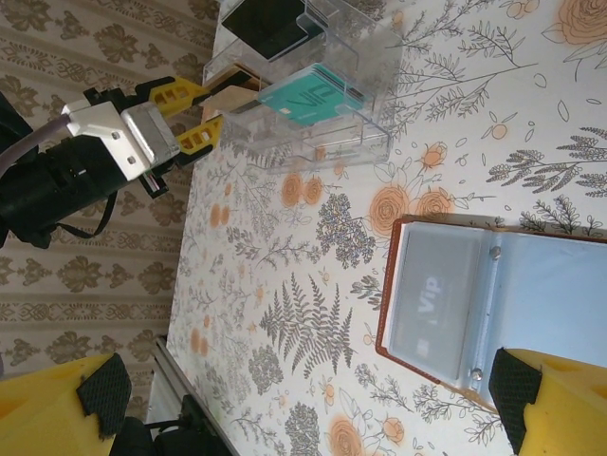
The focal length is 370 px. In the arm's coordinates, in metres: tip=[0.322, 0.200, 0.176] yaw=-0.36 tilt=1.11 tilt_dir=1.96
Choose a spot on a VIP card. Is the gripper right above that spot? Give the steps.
VIP card: pixel (432, 304)
Where the gripper would land: (561, 347)
Offset right in the picture ≈ -0.070 m
Offset up in the picture ≈ 0.026 m
Picture right, in the arm's axes = (cos(yaw), sin(yaw)) = (cos(-0.36), sin(-0.36)) = (0.936, -0.352)
Picture up, in the arm's axes = (-sin(yaw), cos(yaw)) = (0.352, 0.936)
Move = offset right * picture right + offset up * picture up = -0.070 * (0.936, -0.352) + 0.026 * (0.352, 0.936) = (-0.056, 0.049) m
Goal = tip + move = (0.322, 0.200) + (-0.056, 0.049) = (0.266, 0.249) m
Distance to move = sqrt((-0.056)^2 + 0.049^2) = 0.074 m
Lined up (within 0.02 m)? 0.074 >= 0.02, so no
